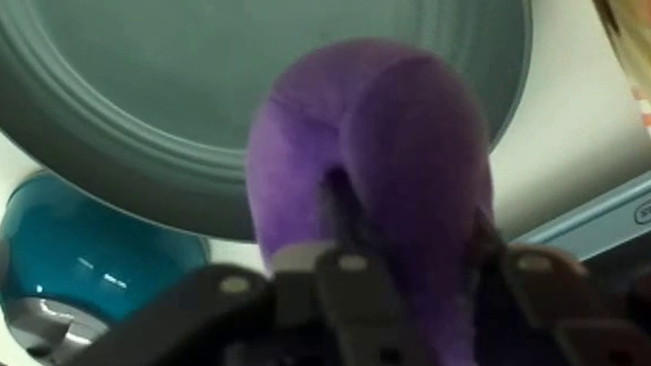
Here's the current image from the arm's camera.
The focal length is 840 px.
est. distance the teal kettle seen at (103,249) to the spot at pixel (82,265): 14 millimeters.
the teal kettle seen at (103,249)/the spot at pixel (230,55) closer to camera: The spot at pixel (230,55).
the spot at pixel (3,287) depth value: 451 millimeters.
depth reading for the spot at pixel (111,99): 405 millimeters.
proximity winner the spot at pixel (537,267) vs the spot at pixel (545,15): The spot at pixel (537,267).
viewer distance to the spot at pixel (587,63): 358 millimeters.
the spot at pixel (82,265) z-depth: 439 millimeters.
